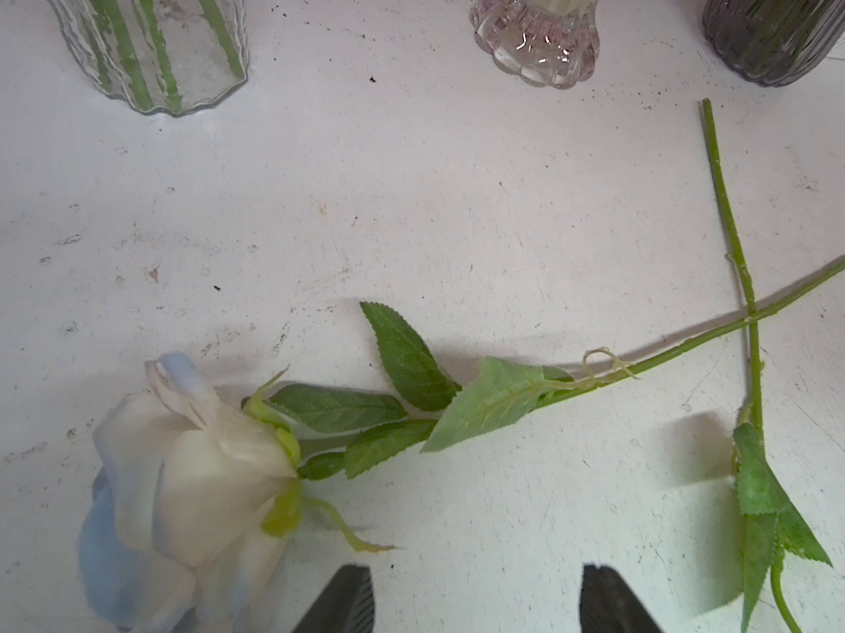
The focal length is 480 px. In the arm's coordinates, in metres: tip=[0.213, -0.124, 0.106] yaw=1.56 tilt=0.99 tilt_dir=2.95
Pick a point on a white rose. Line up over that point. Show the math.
White rose: pixel (176, 548)
Spot straight below the gripper: (403, 596)
Error right in the picture ≈ -0.065 m
Error up in the picture ≈ 0.009 m
Picture right, in the arm's axes = (cos(yaw), sin(yaw)) = (cos(1.56), sin(1.56)) = (0.011, 1.000)
Picture up, in the arm's axes = (-sin(yaw), cos(yaw)) = (-1.000, 0.011)
Move = error right × picture right + error up × picture up = -0.065 × (0.011, 1.000) + 0.009 × (-1.000, 0.011) = (-0.010, -0.065) m
Goal = tip + move = (0.213, -0.124) + (-0.010, -0.065) = (0.203, -0.189) m
Length of the move = √((-0.010)² + (-0.065)²) = 0.066 m
Lined up before the move (within 0.02 m)? 0.066 ≥ 0.02, so no
